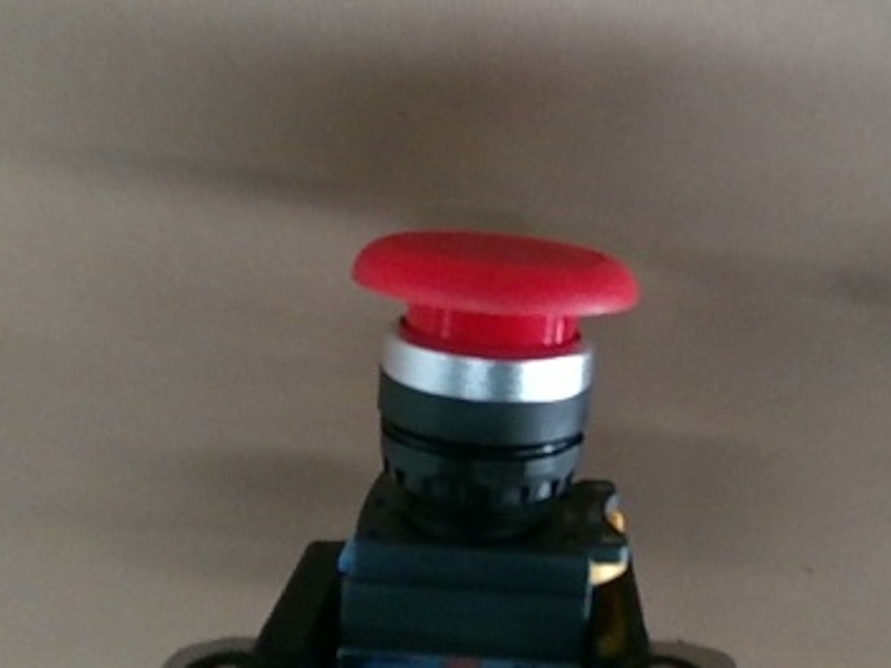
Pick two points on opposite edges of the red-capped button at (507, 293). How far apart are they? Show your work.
Real span ≈ 3.9 cm
Edge pixels: (364, 288), (635, 299)
Apparent span = sqrt((635 - 364)^2 + (299 - 288)^2) = 271 px
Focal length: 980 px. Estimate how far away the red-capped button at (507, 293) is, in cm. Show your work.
Depth = focal length * real span / apparent span = 980 * 3.9 / 271 = 14.1 cm
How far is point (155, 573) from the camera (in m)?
0.208
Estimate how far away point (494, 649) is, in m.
0.132
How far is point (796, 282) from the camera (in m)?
0.193
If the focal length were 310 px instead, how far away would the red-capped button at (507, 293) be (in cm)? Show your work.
Depth = focal length * real span / apparent span = 310 * 3.9 / 271 = 4.5 cm
